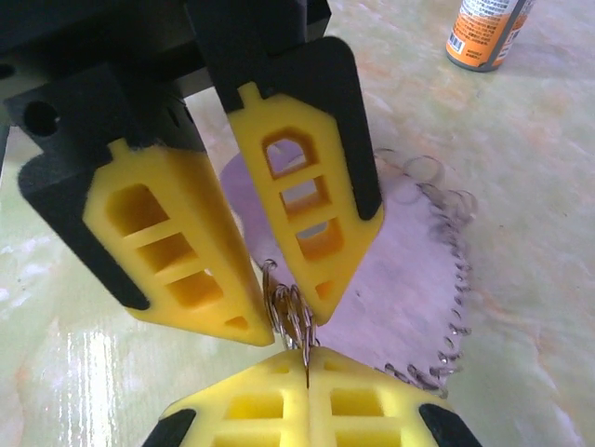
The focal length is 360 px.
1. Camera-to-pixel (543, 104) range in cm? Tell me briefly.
Approximately 29.8 centimeters.
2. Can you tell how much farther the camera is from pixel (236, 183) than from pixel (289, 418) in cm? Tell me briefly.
by 17.2 centimeters
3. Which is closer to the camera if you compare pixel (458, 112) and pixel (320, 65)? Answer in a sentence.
That would be pixel (320, 65).
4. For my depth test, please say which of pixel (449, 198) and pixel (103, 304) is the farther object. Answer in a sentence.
Pixel (449, 198) is further.
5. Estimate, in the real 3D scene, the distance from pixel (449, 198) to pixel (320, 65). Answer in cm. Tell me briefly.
About 19.3 centimeters, straight-line.
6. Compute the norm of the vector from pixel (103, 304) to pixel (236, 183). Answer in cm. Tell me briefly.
Close to 10.2 centimeters.
